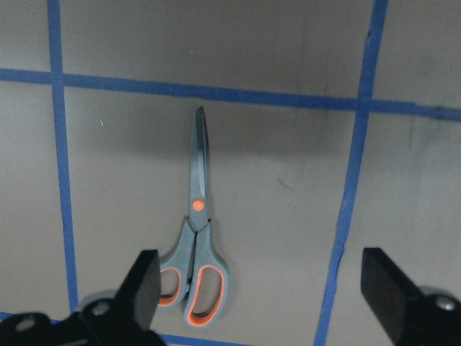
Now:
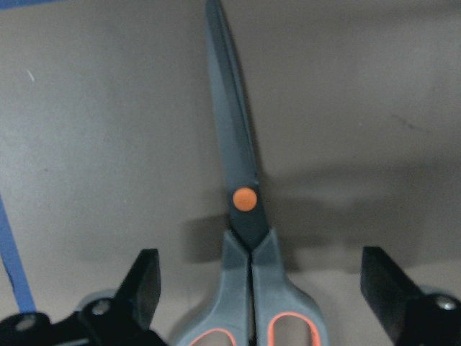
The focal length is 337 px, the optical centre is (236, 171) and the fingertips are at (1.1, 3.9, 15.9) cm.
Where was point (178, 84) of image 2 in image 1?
[174, 145]
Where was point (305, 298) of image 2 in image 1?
[220, 259]
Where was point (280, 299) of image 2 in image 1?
[207, 258]
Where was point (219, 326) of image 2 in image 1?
[174, 266]
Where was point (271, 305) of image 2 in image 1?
[202, 260]
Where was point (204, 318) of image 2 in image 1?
[166, 261]
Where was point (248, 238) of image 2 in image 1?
[197, 224]
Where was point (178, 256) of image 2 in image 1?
[158, 228]
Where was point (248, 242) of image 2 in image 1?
[196, 226]
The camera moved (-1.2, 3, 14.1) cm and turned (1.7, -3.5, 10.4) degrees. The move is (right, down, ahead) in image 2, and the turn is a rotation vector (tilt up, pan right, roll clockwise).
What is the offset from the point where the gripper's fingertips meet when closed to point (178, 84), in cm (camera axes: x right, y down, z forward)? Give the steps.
In image 1: (174, 145)
Lens distortion: small
With the camera's turn undone = (174, 145) rotated by (-1.7, 3.5, -10.4) degrees = (192, 165)
Parallax in y = 165 − 84 = 81 px
Pixels from centre = 165 − 171 = -6 px
Depth = (focal length × move down − pixels from centre × move ahead) / parallax = (337 × 3 − (-6) × 14.1) / 81 = (1011 − (-84.6)) / 81 = 1095.6 / 81 = 13.5 cm
Right of the camera = (x − centre x) × depth / focal length = (178 − 236) × 13.5 / 337 = -2.3 cm
Down from the camera = (y − centre y) × depth / focal length = (84 − 171) × 13.5 / 337 = -3.5 cm
From the fingertips = (right, down, depth) − fingertips = (-2.3, -3.5, 13.5) − (1.1, 3.9, 15.9) = (-3.4, -7.4, -2.4) cm
Between the fingers? no
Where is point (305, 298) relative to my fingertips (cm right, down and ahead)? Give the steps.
In image 1: (220, 259)
Lens distortion: small
With the camera's turn undone = (220, 259) rotated by (-1.7, 3.5, -10.4) degrees = (258, 269)
Parallax in x = 258 − 305 = -47 px
Pixels from centre = 258 − 236 = 22 px
Depth = (focal length × move right − pixels from centre × move ahead) / parallax = (337 × (-1.2) − 22 × 14.1) / (-47) = (-404.4 − 310.2) / (-47) = -714.6 / (-47) = 15.2 cm
Right of the camera = (x − centre x) × depth / focal length = (305 − 236) × 15.2 / 337 = 3.1 cm
Down from the camera = (y − centre y) × depth / focal length = (298 − 171) × 15.2 / 337 = 5.7 cm
From the fingertips = (right, down, depth) − fingertips = (3.1, 5.7, 15.2) − (1.1, 3.9, 15.9) = (2.0, 1.8, -0.7) cm
Between the fingers? maybe
